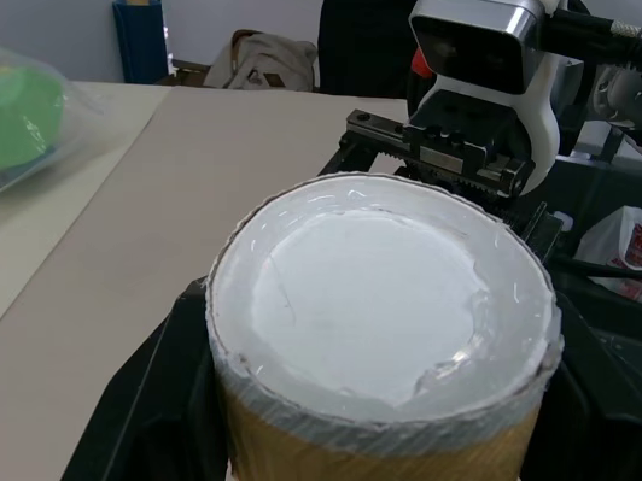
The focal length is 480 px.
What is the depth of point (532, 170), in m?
0.180
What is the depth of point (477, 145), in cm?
16.7
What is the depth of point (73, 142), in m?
0.506
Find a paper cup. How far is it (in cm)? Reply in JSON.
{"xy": [384, 321], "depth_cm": 6.5}
